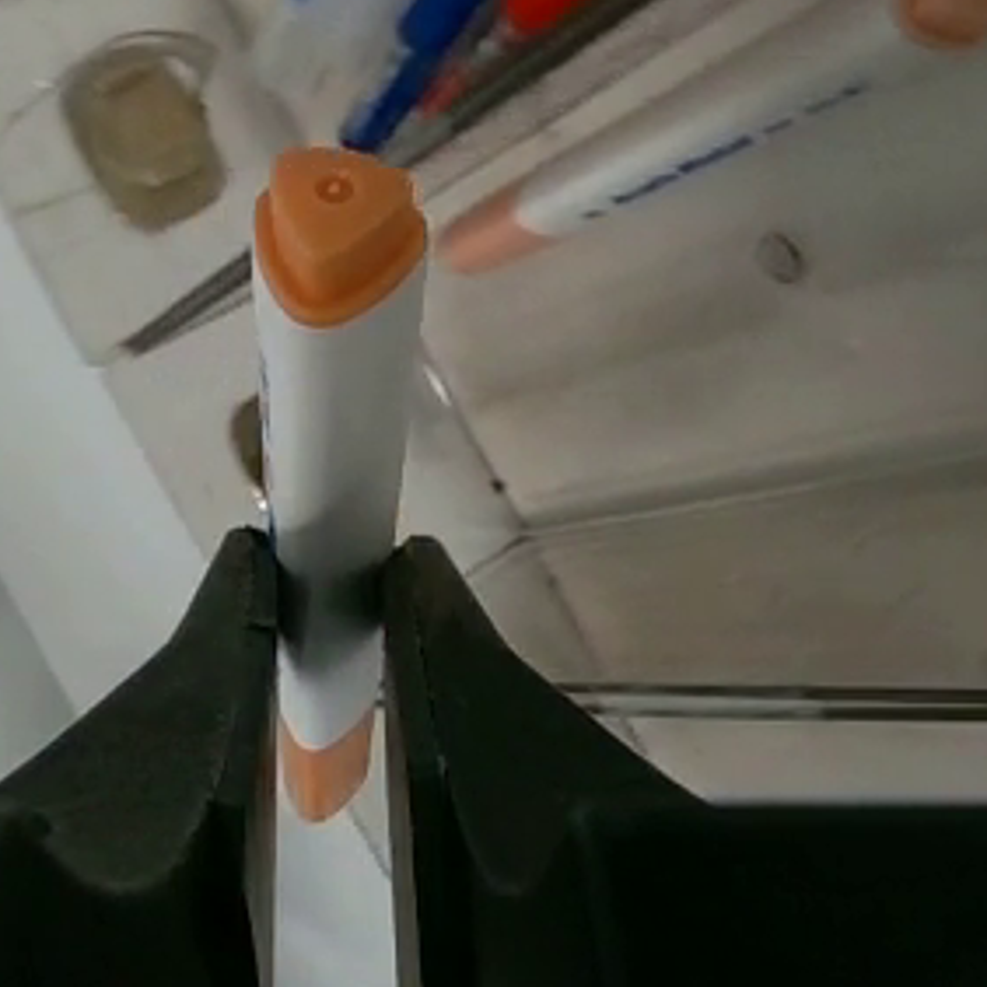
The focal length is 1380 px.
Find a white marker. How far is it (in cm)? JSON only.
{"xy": [334, 215], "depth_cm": 10.3}
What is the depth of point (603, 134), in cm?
22.8
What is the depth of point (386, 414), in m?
0.119
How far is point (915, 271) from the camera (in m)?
0.193
